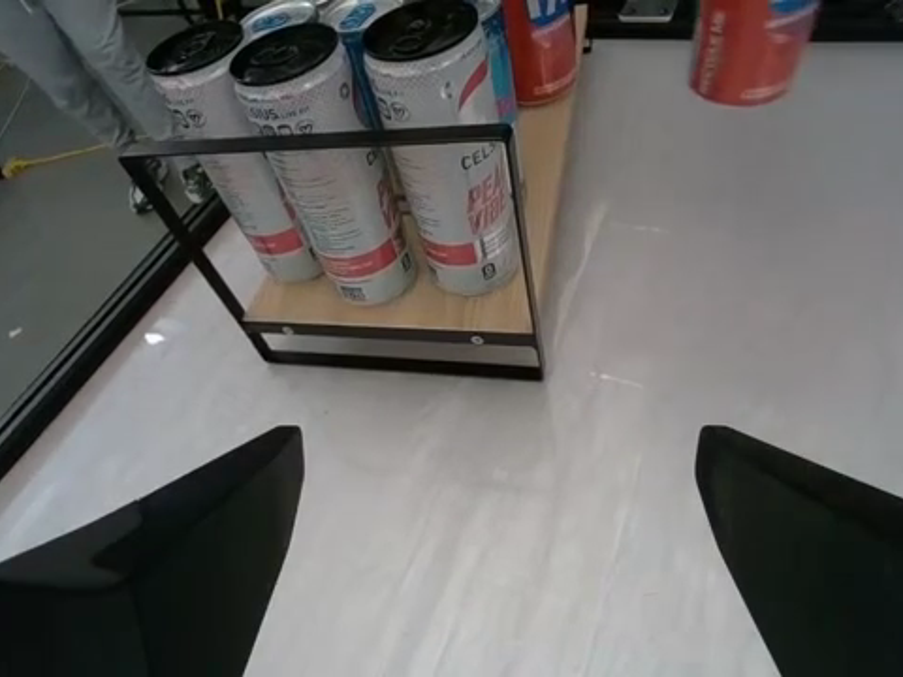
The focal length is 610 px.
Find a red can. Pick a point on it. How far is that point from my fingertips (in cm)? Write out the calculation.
Where the fingertips would meet: at (494, 451), depth ≈ 11.0 cm
Red can: at (753, 31), depth ≈ 35.0 cm
Forward = object depth − fingertip depth = 35.0 − 11.0 = 24.0 cm
Right of the fingertips ≈ 17.3 cm
Down from the fingertips ≈ -20.1 cm
Straight-line distance = √(forward² + right² + down²) = √(24.0² + 17.3² + (-20.1)²) = 35.8 cm
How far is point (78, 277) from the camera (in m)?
2.113
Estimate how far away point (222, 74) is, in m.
0.298
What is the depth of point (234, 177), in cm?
34.4
